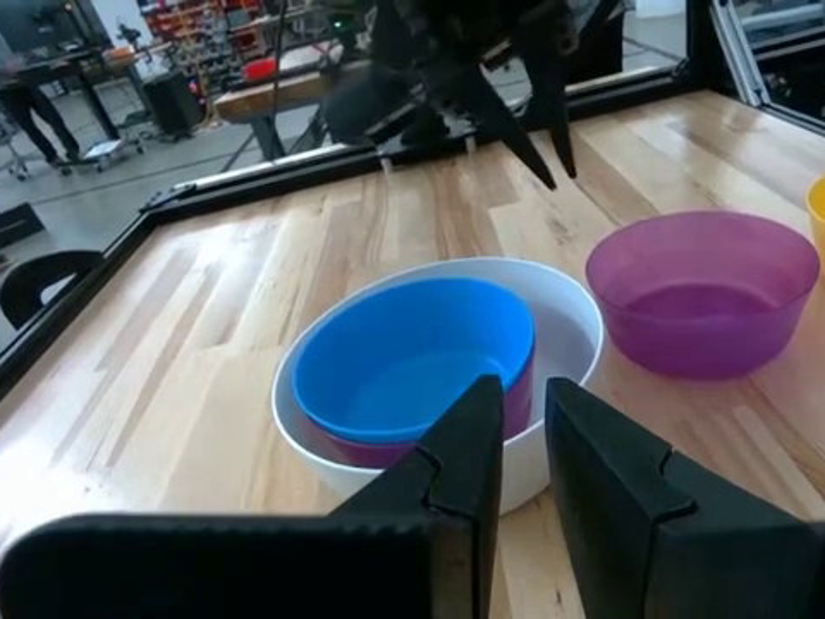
How far must I translate sideways so my jaws align with the white bowl @ (566, 344)? Answer: right: 0.038m
Q: lateral offset of the blue bowl @ (411, 351) from the end effector's fingertips. Answer: left: 0.050m
how far ahead of the gripper tips is the white bowl @ (566, 344) along its axis Answer: 0.183m
Going 0.1m along the direction the fingers point: short of the blue bowl @ (411, 351) still? Answer: yes
